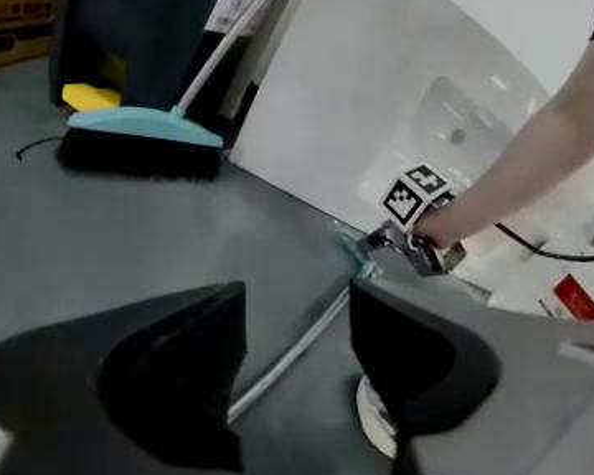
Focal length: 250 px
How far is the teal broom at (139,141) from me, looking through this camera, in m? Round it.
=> about 0.34m
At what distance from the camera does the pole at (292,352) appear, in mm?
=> about 338mm
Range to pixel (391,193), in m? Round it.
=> about 0.36m
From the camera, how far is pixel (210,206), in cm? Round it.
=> about 43cm
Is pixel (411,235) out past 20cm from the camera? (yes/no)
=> yes
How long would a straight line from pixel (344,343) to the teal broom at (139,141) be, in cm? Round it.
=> about 45cm
